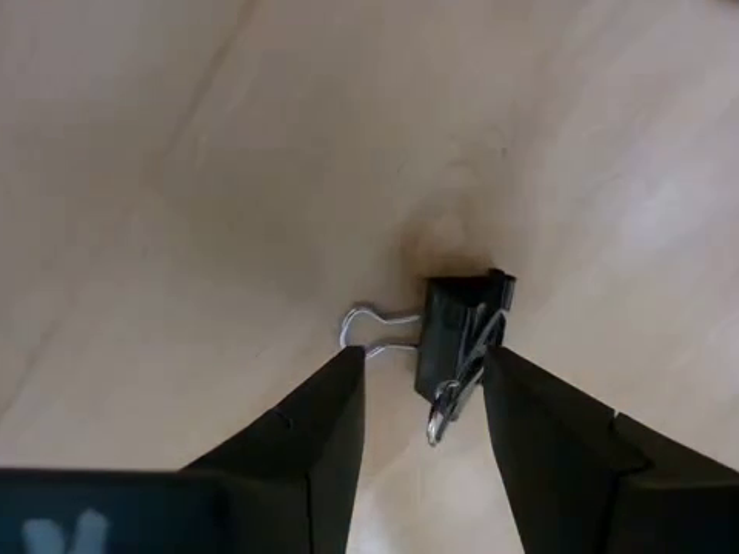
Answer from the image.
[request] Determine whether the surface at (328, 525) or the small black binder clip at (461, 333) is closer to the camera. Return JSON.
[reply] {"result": "surface at (328, 525)"}
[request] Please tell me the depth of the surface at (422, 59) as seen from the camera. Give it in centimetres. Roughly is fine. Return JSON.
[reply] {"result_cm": 9}
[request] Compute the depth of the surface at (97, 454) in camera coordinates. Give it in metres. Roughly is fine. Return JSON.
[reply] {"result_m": 0.12}
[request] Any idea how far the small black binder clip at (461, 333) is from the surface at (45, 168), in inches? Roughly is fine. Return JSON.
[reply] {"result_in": 3}
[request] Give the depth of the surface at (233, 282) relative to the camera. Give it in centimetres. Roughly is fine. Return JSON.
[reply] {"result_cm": 10}
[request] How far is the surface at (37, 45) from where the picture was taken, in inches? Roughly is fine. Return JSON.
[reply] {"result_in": 3}
